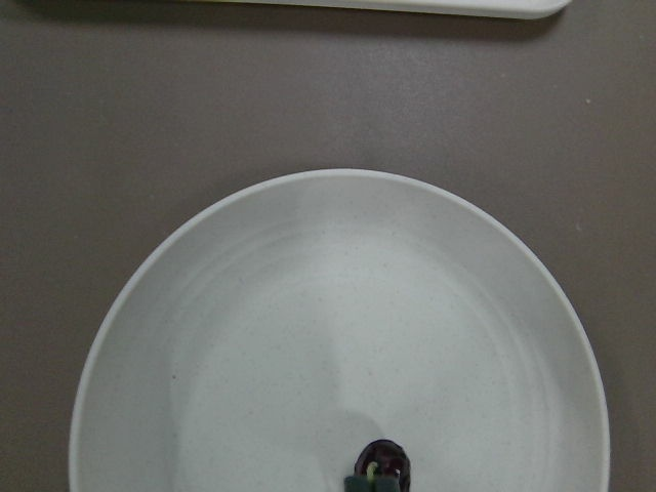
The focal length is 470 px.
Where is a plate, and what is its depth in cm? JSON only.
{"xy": [331, 312], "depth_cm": 20.3}
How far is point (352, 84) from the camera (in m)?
0.230
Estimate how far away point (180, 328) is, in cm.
19.0
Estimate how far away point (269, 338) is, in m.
0.197
